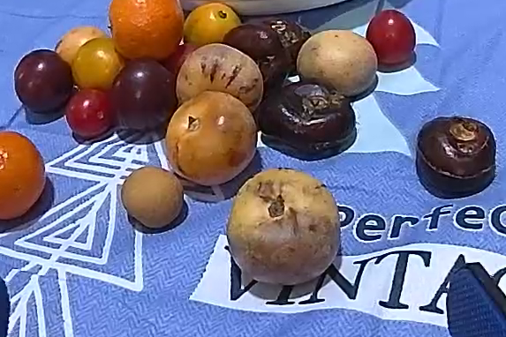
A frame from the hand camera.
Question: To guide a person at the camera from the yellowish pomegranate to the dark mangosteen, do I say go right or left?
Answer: right

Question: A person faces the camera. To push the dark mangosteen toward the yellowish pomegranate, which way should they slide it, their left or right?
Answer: right

